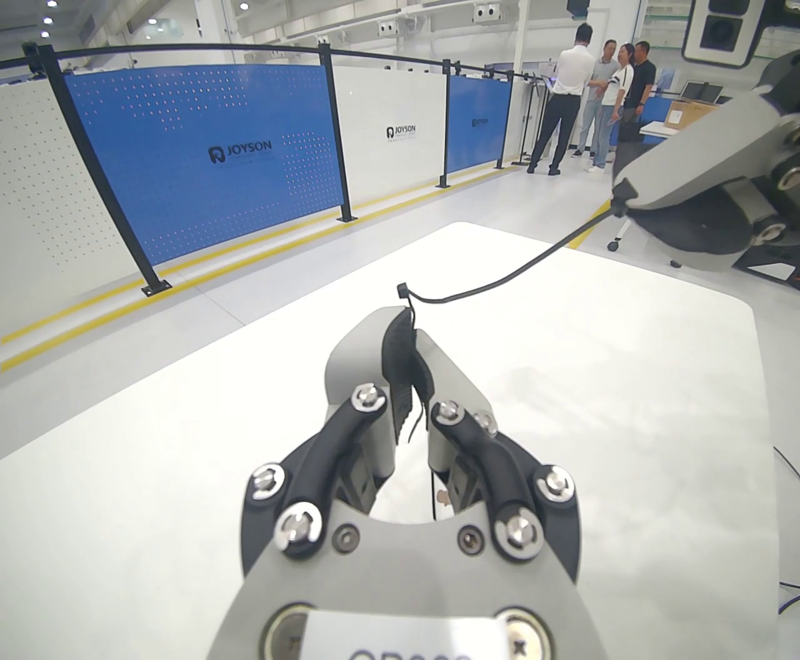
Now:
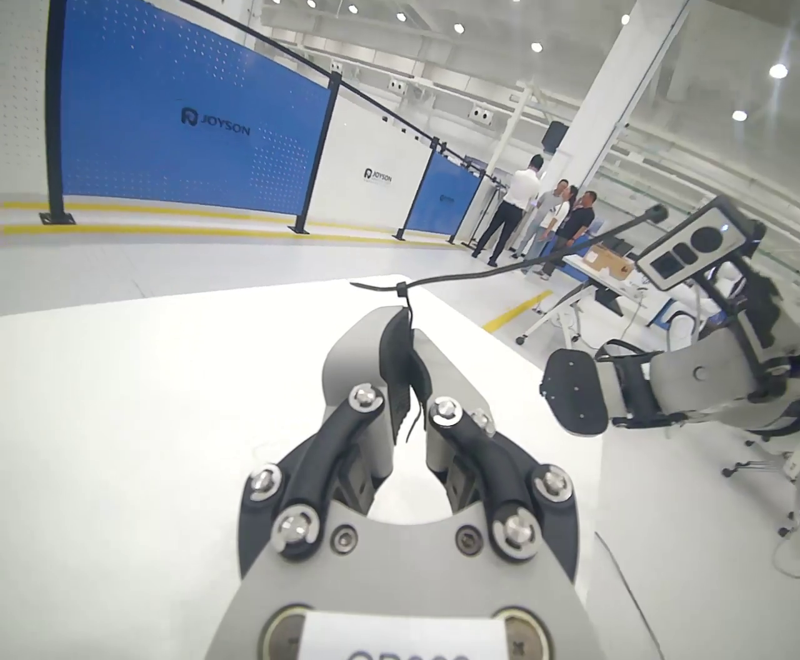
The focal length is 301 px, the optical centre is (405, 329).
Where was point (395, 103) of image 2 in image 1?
[391, 47]
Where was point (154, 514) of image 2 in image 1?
hidden
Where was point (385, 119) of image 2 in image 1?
[388, 67]
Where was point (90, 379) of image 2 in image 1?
[215, 413]
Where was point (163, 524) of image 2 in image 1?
hidden
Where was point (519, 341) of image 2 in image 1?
[611, 247]
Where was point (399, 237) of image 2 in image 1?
[443, 185]
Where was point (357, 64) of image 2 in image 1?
[341, 27]
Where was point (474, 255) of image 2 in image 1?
[530, 171]
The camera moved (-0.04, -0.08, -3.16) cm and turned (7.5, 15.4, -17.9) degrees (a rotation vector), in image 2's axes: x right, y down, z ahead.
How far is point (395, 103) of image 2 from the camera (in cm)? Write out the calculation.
Match in image 1: (391, 47)
Lens distortion: too large to triangulate
Estimated depth ≈ 487.5 cm
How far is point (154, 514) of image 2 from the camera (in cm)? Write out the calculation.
Match in image 1: hidden, so can't triangulate
Estimated depth ≈ 20.8 cm
